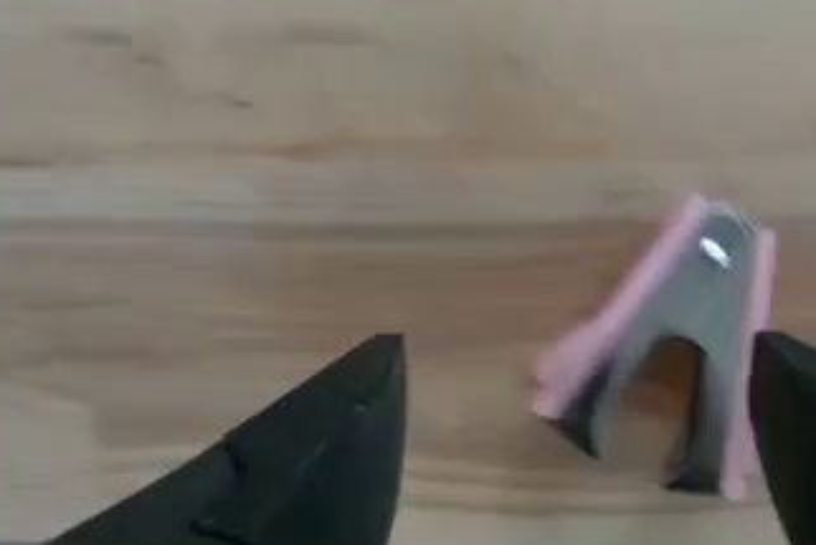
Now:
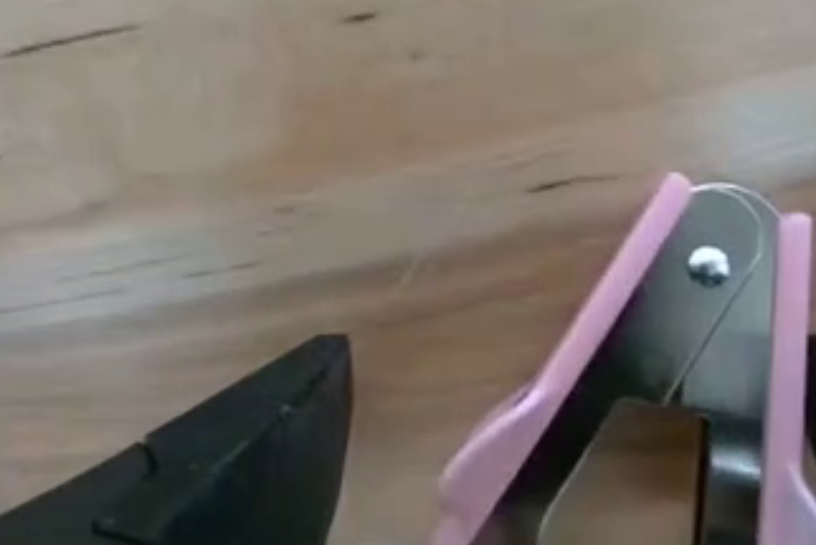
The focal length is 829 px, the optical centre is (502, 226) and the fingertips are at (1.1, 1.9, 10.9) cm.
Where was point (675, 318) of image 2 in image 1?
[682, 284]
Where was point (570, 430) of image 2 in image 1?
[621, 349]
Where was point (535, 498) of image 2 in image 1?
[595, 387]
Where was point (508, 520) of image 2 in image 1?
[580, 400]
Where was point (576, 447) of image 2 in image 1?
[623, 360]
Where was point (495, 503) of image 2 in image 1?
[575, 390]
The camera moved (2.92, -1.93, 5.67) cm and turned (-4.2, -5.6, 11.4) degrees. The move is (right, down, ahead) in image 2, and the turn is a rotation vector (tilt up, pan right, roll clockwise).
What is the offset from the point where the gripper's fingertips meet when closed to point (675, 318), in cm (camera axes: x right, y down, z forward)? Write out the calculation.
Same point in image 1: (682, 284)
Lens distortion: small
Without the rotation = (682, 284) rotated by (4.2, 5.6, -11.4) degrees = (770, 178)
Shift in y = 178 - 318 = -140 px
Pixels from centre = 178 - 226 = -48 px
Depth = (focal length * move down - pixels from centre * move ahead) / shift = (829 * (-1.93) - (-48) * 5.67) / (-140) = (-1599.97 - (-272.16)) / (-140) = -1327.81 / (-140) = 9.5 cm
Right of the camera = (x - centre x) * depth / focal length = (675 - 502) * 9.5 / 829 = 2.0 cm
Down from the camera = (y - centre y) * depth / focal length = (318 - 226) * 9.5 / 829 = 1.1 cm
From the fingertips = (right, down, depth) - fingertips = (2.0, 1.1, 9.5) - (1.1, 1.9, 10.9) = (0.9, -0.8, -1.4) cm
Between the fingers? maybe
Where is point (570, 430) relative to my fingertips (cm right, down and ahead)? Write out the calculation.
Same point in image 1: (621, 349)
Lens distortion: small
Without the rotation = (621, 349) rotated by (4.2, 5.6, -11.4) degrees = (720, 255)
Shift in y = 255 - 430 = -175 px
Pixels from centre = 255 - 226 = 29 px
Depth = (focal length * move down - pixels from centre * move ahead) / shift = (829 * (-1.93) - 29 * 5.67) / (-175) = (-1599.97 - 164.43) / (-175) = -1764.4 / (-175) = 10.1 cm
Right of the camera = (x - centre x) * depth / focal length = (570 - 502) * 10.1 / 829 = 0.8 cm
Down from the camera = (y - centre y) * depth / focal length = (430 - 226) * 10.1 / 829 = 2.5 cm
From the fingertips = (right, down, depth) - fingertips = (0.8, 2.5, 10.1) - (1.1, 1.9, 10.9) = (-0.3, 0.6, -0.8) cm
Between the fingers? yes
